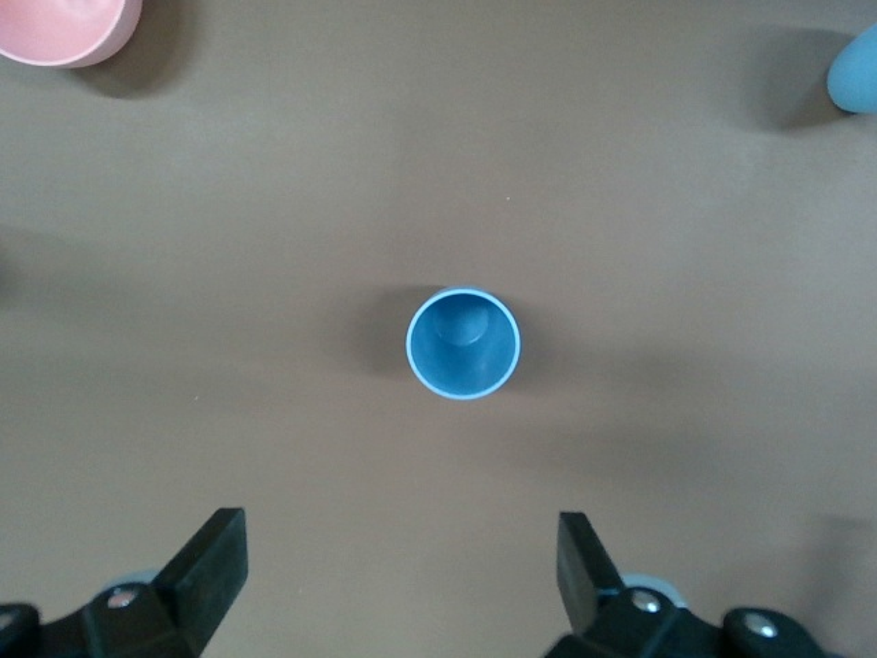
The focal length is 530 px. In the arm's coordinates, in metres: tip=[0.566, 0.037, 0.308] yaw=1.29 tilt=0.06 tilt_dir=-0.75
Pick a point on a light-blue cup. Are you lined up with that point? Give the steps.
Light-blue cup: at (463, 336)
Where the gripper would land: (435, 345)
Offset right in the image ≈ 0.024 m
Offset up in the image ≈ 0.001 m
Image right, in the arm's axes = (cos(yaw), sin(yaw)) = (cos(1.29), sin(1.29)) = (0.277, 0.961)
Image up, in the arm's axes = (-sin(yaw), cos(yaw)) = (-0.961, 0.277)
Move = offset right × image right + offset up × image up = 0.024 × (0.277, 0.961) + 0.001 × (-0.961, 0.277) = (0.006, 0.023) m
Goal = tip + move = (0.566, 0.037) + (0.006, 0.023) = (0.572, 0.060) m
Length of the move = √(0.006² + 0.023²) = 0.024 m
Lined up (within 0.02 m)? 0.024 ≥ 0.02, so no
